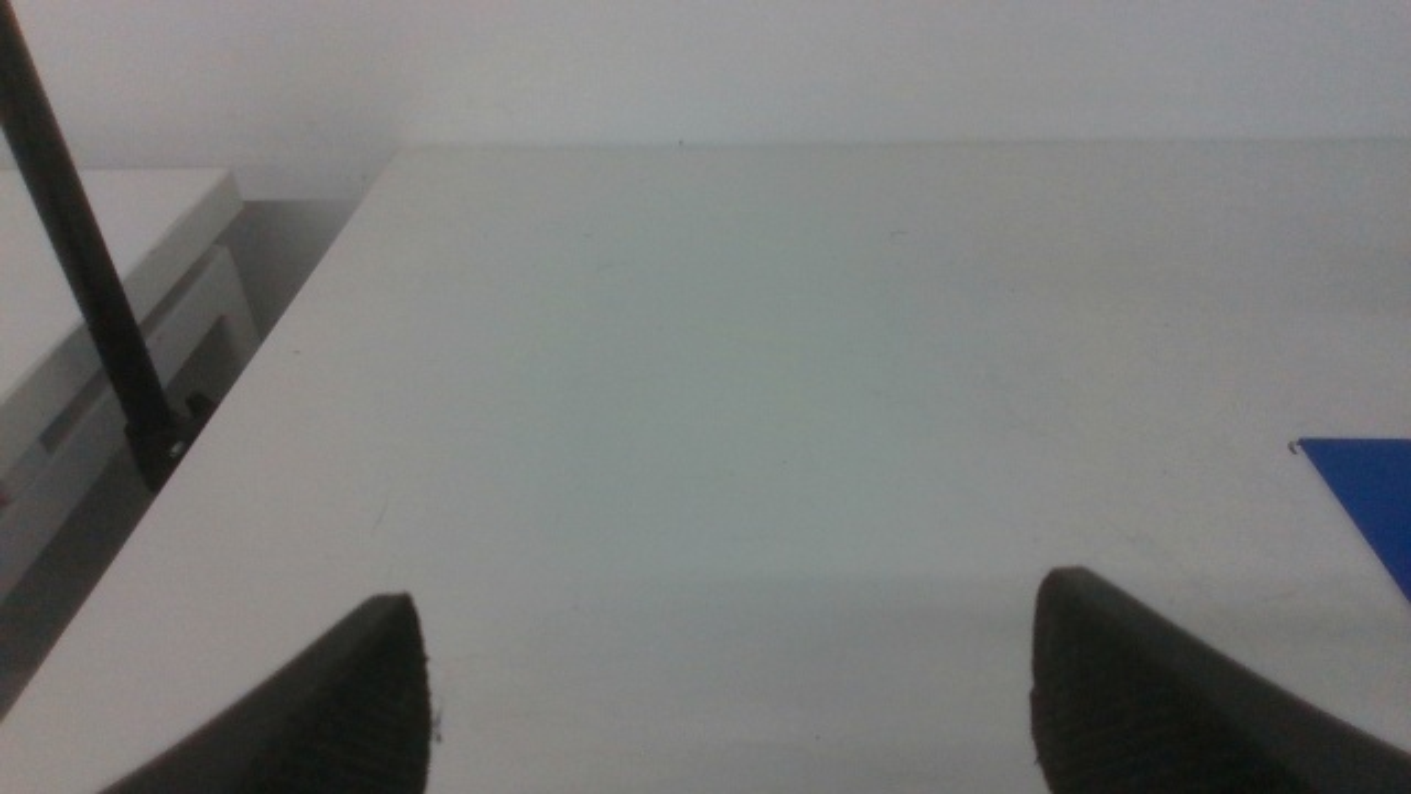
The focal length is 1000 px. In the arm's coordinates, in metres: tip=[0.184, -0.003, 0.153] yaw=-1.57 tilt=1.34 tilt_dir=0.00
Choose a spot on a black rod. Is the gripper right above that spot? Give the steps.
Black rod: pixel (89, 265)
Where the gripper would land: below the image
Error right in the image ≈ -0.249 m
Error up in the image ≈ 0.283 m
Image right, in the arm's axes = (cos(yaw), sin(yaw)) = (cos(-1.57), sin(-1.57)) = (0.001, -1.000)
Image up, in the arm's axes = (-sin(yaw), cos(yaw)) = (1.000, 0.001)
Move = error right × image right + error up × image up = -0.249 × (0.001, -1.000) + 0.283 × (1.000, 0.001) = (0.283, 0.249) m
Goal = tip + move = (0.184, -0.003) + (0.283, 0.249) = (0.467, 0.246) m
Distance to move = √(0.283² + 0.249²) = 0.377 m
Lined up (within 0.02 m)? 0.377 ≥ 0.02, so no
